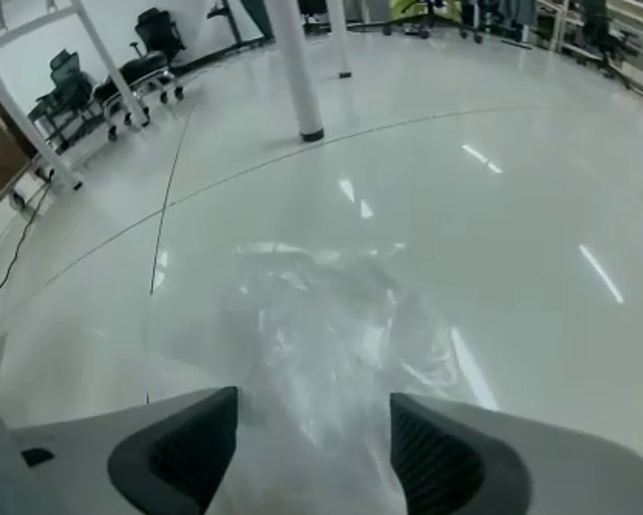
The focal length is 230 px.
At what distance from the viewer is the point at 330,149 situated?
0.255m

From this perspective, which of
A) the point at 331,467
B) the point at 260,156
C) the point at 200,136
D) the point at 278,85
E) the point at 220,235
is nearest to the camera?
the point at 331,467

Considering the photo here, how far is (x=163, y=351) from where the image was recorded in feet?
0.489

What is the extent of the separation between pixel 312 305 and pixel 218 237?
0.115 m

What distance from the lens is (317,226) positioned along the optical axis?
0.613 feet

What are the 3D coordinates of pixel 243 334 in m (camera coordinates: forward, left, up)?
(0.148, 0.054, -0.053)

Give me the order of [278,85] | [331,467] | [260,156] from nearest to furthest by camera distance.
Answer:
[331,467]
[260,156]
[278,85]

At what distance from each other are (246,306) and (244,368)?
0.145 feet

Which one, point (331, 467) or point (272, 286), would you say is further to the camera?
point (272, 286)

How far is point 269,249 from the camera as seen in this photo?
7.11 inches

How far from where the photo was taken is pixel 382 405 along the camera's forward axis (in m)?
0.111

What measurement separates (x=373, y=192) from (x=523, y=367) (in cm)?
17.0

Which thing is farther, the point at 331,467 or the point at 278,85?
the point at 278,85

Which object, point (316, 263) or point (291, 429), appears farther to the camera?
point (316, 263)

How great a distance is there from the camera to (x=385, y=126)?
0.271m

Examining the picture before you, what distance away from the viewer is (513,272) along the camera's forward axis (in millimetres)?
132

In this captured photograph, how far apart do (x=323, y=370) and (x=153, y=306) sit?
0.159m

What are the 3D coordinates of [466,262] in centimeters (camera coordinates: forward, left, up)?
(14.6, -9.9, -0.2)

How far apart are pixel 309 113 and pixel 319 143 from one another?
36 mm

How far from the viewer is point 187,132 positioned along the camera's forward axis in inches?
16.31

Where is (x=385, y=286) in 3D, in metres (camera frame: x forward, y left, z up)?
(0.146, -0.042, -0.019)

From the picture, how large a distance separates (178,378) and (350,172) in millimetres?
230

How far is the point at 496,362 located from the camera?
0.104 m
